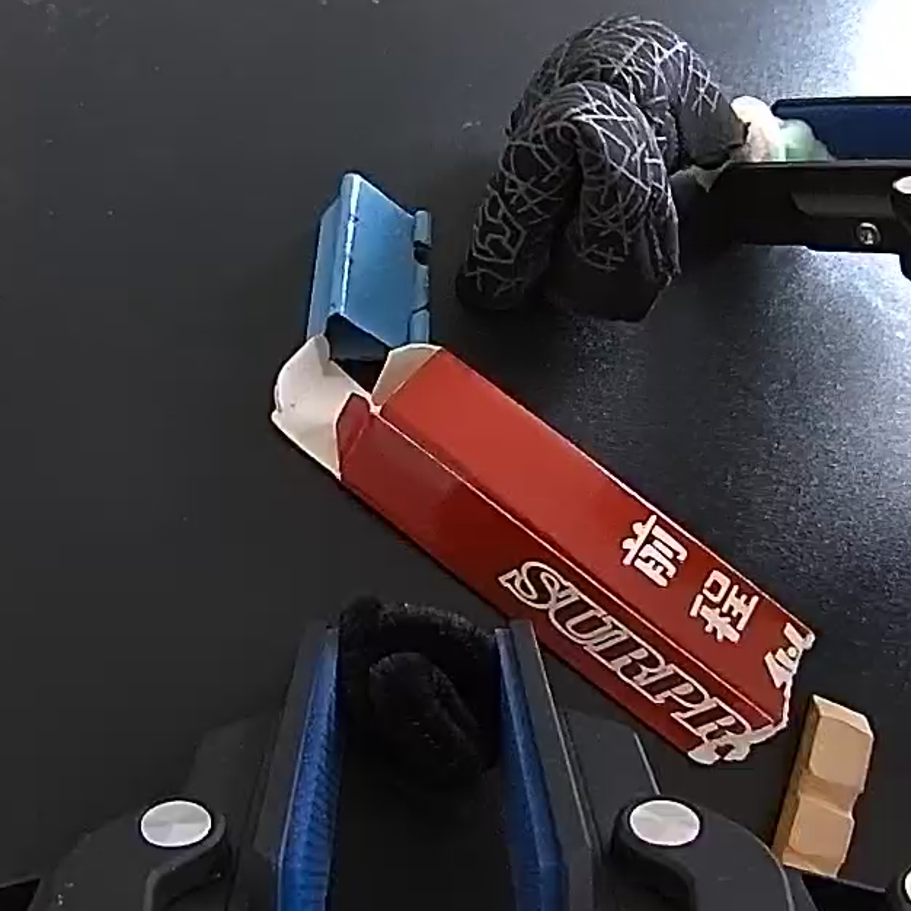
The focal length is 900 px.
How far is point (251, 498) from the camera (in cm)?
14.1
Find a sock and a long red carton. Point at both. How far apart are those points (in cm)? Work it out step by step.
Sock: pixel (588, 169), depth ≈ 13.6 cm
Long red carton: pixel (553, 571), depth ≈ 13.0 cm
Difference across the image ≈ 6.2 cm
Depth difference = 13.6 - 13.0 = 0.6 cm
Distance = √(difference across the image² + depth difference²) = √(6.2² + 0.6²) = 6.2 cm
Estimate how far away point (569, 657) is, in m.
0.135
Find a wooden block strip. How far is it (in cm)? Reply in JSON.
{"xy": [821, 783], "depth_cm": 12.8}
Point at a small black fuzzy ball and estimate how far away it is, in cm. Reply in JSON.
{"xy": [422, 705], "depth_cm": 11.5}
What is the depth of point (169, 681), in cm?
12.5
